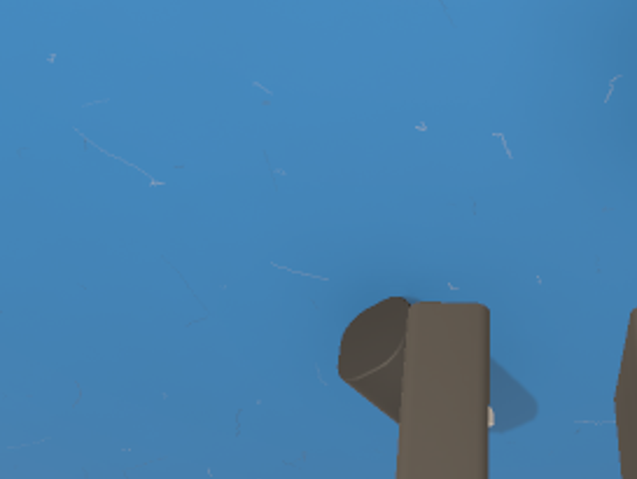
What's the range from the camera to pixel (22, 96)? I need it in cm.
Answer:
26.5cm
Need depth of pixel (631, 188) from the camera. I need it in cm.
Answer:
26.0cm
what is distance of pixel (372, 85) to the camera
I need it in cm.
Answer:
24.9cm
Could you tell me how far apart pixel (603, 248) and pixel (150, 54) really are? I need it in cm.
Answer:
13.8cm
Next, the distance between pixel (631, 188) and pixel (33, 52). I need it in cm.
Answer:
16.7cm
